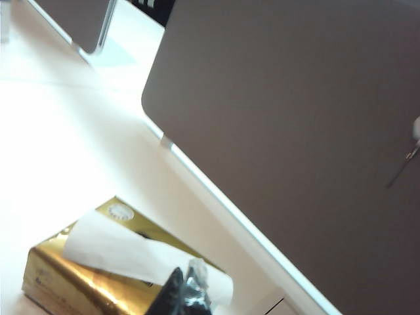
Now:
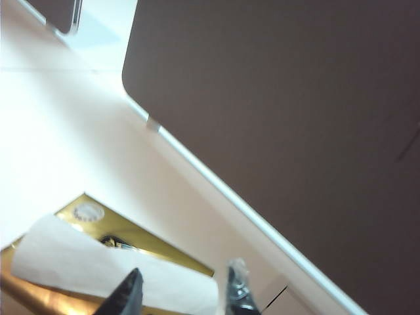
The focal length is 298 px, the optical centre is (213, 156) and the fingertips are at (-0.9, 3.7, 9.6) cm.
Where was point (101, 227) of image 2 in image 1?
[132, 225]
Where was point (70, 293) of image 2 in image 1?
[111, 274]
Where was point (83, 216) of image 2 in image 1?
[117, 214]
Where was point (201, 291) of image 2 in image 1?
[219, 283]
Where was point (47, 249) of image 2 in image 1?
[95, 236]
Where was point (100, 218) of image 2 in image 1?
[131, 218]
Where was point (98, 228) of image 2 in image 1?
[129, 225]
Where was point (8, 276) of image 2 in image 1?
[58, 258]
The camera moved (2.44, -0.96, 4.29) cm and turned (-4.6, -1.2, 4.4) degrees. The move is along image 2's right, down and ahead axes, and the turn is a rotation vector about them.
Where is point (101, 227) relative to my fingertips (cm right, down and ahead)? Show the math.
Match in image 1: (132, 225)
Lens distortion: small
With the camera's turn undone = (132, 225) rotated by (4.6, 1.2, -4.4) degrees = (144, 206)
Parallax in x = 144 − 101 = 43 px
Pixels from centre = 144 − 213 = -69 px
Depth = (focal length × move right − pixels from centre × move ahead) ÷ parallax = (298 × 2.44 − (-69) × 4.29) ÷ 43 = (727.12 − (-296.01)) ÷ 43 = 1023.13 ÷ 43 = 23.8 cm
Right of the camera = (x − centre x) × depth ÷ focal length = (101 − 213) × 23.8 ÷ 298 = -8.9 cm
Down from the camera = (y − centre y) × depth ÷ focal length = (227 − 156) × 23.8 ÷ 298 = 5.7 cm
From the fingertips = (right, down, depth) − fingertips = (-8.9, 5.7, 23.8) − (-0.9, 3.7, 9.6) = (-8.0, 2.0, 14.2) cm
Between the fingers? no
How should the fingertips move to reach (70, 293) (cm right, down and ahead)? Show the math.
Match in image 1: (111, 274)
Lens distortion: small
With the camera's turn undone = (111, 274) rotated by (4.6, 1.2, -4.4) degrees = (129, 253)
Parallax in x = 129 − 70 = 59 px
Pixels from centre = 129 − 213 = -84 px
Depth = (focal length × move right − pixels from centre × move ahead) ÷ parallax = (298 × 2.44 − (-84) × 4.29) ÷ 59 = (727.12 − (-360.36)) ÷ 59 = 1087.48 ÷ 59 = 18.4 cm
Right of the camera = (x − centre x) × depth ÷ focal length = (70 − 213) × 18.4 ÷ 298 = -8.8 cm
Down from the camera = (y − centre y) × depth ÷ focal length = (293 − 156) × 18.4 ÷ 298 = 8.5 cm
From the fingertips = (right, down, depth) − fingertips = (-8.8, 8.5, 18.4) − (-0.9, 3.7, 9.6) = (-7.9, 4.8, 8.8) cm
Between the fingers? no
